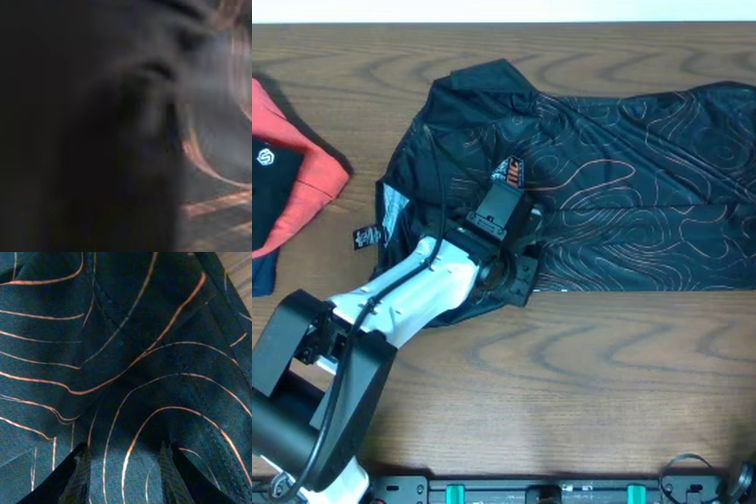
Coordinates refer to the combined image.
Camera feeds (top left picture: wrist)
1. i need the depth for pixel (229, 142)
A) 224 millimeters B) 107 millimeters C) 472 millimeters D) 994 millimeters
B) 107 millimeters
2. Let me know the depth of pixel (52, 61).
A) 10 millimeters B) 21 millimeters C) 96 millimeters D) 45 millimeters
C) 96 millimeters
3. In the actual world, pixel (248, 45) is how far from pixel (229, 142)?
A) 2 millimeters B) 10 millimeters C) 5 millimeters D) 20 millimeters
D) 20 millimeters
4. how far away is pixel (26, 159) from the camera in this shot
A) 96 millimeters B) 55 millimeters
A) 96 millimeters
